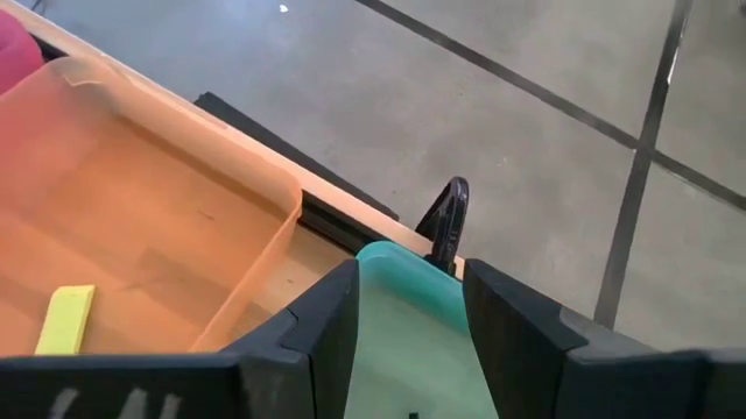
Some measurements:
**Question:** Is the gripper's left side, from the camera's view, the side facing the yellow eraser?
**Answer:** Yes.

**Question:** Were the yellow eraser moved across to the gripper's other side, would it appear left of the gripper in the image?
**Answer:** No.

